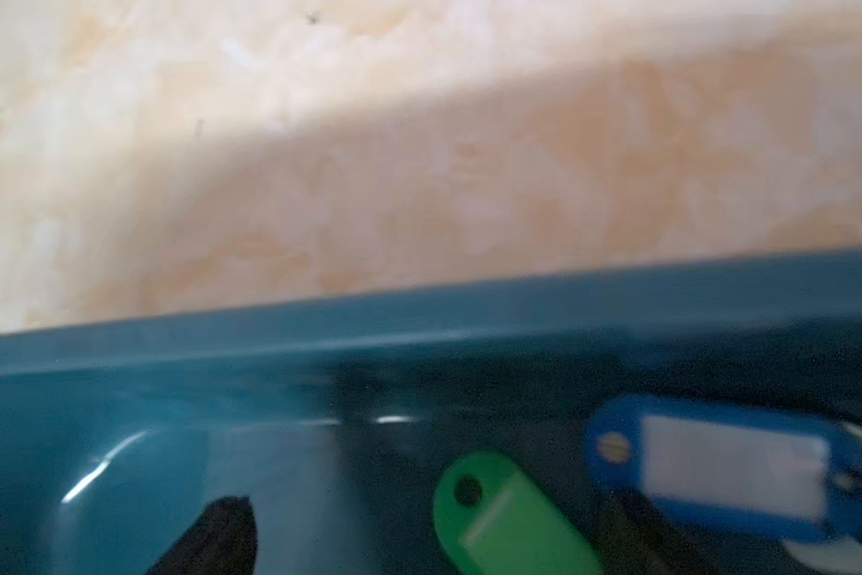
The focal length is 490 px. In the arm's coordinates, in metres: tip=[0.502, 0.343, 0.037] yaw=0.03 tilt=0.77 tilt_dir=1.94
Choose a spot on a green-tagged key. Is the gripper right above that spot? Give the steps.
Green-tagged key: pixel (511, 542)
Spot straight below the gripper: (433, 527)
Offset right in the picture ~ 0.016 m
Offset up in the picture ~ 0.000 m
Picture right, in the arm's axes = (cos(yaw), sin(yaw)) = (cos(0.03), sin(0.03)) = (1.000, 0.030)
Picture up, in the arm's axes = (-sin(yaw), cos(yaw)) = (-0.030, 1.000)
Move = offset right * picture right + offset up * picture up = 0.016 * (1.000, 0.030) + 0.000 * (-0.030, 1.000) = (0.016, 0.000) m
Target = tip + move = (0.502, 0.343) + (0.016, 0.000) = (0.518, 0.343) m
Distance to move = sqrt(0.016**2 + 0.000**2) = 0.016 m
Lined up (within 0.02 m)? 0.016 < 0.02, so yes
